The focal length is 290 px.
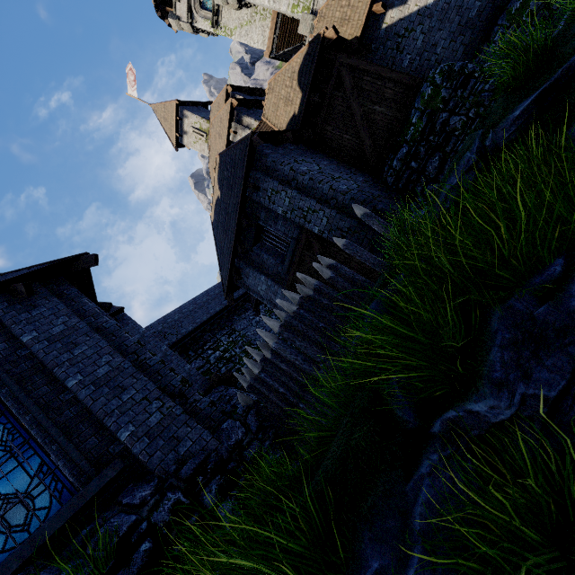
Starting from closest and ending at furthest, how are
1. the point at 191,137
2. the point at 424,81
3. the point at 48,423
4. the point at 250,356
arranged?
the point at 48,423 < the point at 424,81 < the point at 250,356 < the point at 191,137

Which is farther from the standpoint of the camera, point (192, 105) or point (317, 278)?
point (192, 105)

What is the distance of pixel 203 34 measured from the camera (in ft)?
143

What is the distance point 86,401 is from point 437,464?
576 cm

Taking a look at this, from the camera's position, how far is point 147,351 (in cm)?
643

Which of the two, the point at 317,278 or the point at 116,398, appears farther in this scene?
the point at 317,278

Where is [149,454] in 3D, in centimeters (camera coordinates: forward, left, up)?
(481, 231, -279)

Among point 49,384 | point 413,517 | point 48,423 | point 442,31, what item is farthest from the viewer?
point 442,31

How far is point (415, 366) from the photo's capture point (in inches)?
85.9

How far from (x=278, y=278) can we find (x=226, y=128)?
10389mm

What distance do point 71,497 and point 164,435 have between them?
5.12ft

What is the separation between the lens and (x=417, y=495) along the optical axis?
1.80 meters

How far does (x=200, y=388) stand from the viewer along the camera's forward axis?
39.9ft

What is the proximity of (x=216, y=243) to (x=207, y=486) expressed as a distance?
1111cm

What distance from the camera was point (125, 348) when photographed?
6352 millimetres

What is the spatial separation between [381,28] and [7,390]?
52.5 ft

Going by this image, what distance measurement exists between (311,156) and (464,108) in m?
4.89

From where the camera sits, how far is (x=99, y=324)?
6.62 meters

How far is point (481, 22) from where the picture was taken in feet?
32.1

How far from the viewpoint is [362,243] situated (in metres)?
8.94

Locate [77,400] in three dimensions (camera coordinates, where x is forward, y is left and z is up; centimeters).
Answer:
(534, 390, -210)

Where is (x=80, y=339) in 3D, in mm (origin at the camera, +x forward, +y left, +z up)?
(6035, 4347, -1084)
